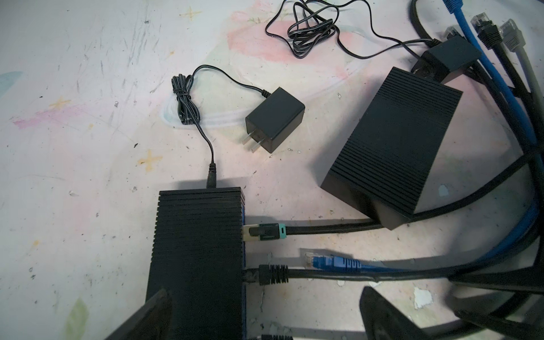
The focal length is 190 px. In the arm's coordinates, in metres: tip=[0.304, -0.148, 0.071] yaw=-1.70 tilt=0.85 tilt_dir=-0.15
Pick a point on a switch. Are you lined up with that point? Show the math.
Switch: at (197, 249)
Going straight down, the gripper lands at: (261, 287)
Offset right in the image ≈ -0.047 m
Offset up in the image ≈ 0.024 m
Image right, in the arm's axes = (cos(yaw), sin(yaw)) = (cos(-1.70), sin(-1.70)) = (-0.129, -0.992)
Image up, in the arm's axes = (-sin(yaw), cos(yaw)) = (0.992, -0.129)
Move = offset right × image right + offset up × image up = -0.047 × (-0.129, -0.992) + 0.024 × (0.992, -0.129) = (0.030, 0.044) m
Target = tip + move = (0.304, -0.148) + (0.030, 0.044) = (0.334, -0.104) m
Length of the move = √(0.030² + 0.044²) = 0.053 m
Lined up (within 0.02 m)? 0.053 ≥ 0.02, so no
